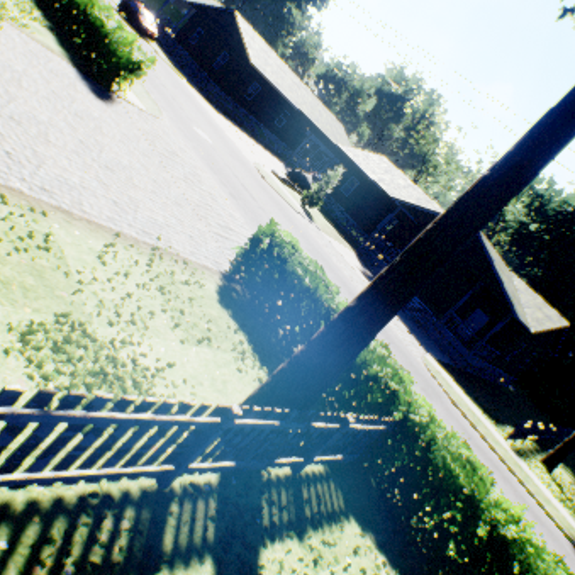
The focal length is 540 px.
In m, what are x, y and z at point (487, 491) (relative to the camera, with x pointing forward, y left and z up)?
(9.66, -3.45, -3.42)

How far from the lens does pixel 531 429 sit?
95.2 ft

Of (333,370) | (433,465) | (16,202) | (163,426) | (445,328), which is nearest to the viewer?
(163,426)

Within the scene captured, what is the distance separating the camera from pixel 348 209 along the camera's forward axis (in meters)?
43.6

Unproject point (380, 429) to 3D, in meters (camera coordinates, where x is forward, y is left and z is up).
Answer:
(10.36, -1.75, -2.57)

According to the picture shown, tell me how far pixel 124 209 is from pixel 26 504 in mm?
7836

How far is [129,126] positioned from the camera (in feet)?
58.1

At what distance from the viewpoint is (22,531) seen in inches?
198

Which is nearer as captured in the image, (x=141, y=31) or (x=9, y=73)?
(x=9, y=73)

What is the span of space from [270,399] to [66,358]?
2.85 meters

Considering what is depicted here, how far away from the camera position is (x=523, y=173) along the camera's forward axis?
6961mm

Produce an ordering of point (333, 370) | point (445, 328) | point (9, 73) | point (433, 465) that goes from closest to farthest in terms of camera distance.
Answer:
1. point (333, 370)
2. point (433, 465)
3. point (9, 73)
4. point (445, 328)

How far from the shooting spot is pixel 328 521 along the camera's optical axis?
29.0 feet

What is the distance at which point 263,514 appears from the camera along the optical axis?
7741 mm

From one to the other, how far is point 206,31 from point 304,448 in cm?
4657

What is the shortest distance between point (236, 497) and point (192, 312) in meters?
4.06

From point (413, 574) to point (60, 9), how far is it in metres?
23.5

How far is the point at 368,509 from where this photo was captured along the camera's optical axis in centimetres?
1017

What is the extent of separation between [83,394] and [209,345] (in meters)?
5.54

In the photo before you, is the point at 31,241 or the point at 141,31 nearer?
the point at 31,241

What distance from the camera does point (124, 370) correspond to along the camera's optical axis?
25.2 feet

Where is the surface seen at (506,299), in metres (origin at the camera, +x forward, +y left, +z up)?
(30.93, -12.60, -0.56)

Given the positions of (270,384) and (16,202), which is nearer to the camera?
(270,384)
